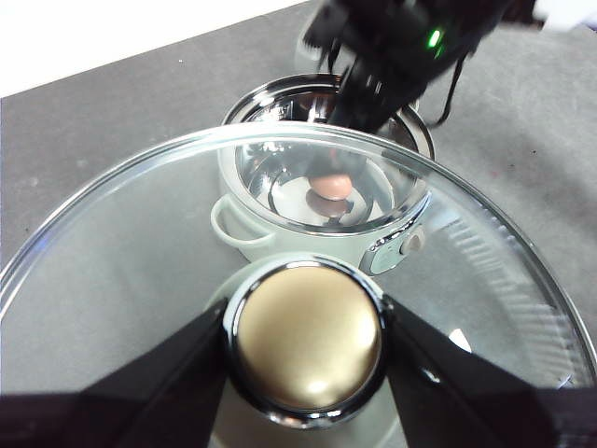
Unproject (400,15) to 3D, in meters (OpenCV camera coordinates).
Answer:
(0.062, -0.137, 0.279)

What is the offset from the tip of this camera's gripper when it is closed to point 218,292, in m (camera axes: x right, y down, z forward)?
(-0.033, -0.001, 0.029)

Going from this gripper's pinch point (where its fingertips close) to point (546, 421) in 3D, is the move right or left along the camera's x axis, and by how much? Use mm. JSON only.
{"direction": "right", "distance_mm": 31}

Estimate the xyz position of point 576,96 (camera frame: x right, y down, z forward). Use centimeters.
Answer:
(46.9, -22.2, 73.4)

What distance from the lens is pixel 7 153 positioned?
0.610 m

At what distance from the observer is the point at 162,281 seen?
508mm

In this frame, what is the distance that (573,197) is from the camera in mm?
612

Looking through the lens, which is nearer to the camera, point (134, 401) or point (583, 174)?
point (134, 401)

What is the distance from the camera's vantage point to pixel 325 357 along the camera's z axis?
102mm

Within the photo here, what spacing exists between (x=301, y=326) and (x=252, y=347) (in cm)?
1.3

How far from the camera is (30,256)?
6.60 inches

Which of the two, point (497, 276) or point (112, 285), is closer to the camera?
point (497, 276)

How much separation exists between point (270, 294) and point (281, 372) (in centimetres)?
2.0

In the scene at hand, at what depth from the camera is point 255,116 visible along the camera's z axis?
49.6cm

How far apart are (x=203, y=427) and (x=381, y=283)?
1.415 ft

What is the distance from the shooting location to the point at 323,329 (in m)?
0.106

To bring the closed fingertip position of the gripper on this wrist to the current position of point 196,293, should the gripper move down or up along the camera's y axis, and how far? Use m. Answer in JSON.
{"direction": "down", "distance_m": 0.054}

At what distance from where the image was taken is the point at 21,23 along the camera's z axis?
0.598 m

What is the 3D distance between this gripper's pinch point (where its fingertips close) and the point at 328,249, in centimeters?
26.4

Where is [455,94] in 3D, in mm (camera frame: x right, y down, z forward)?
(256, -222, 725)

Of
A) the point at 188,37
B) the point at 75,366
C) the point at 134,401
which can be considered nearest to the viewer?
the point at 134,401

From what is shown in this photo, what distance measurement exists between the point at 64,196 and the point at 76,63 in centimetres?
25.9

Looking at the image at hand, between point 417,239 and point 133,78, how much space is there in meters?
0.543

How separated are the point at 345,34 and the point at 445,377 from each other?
0.279m

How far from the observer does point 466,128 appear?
0.681 meters

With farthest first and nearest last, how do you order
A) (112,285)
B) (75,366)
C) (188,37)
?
(188,37) → (112,285) → (75,366)

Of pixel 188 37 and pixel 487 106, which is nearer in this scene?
pixel 487 106
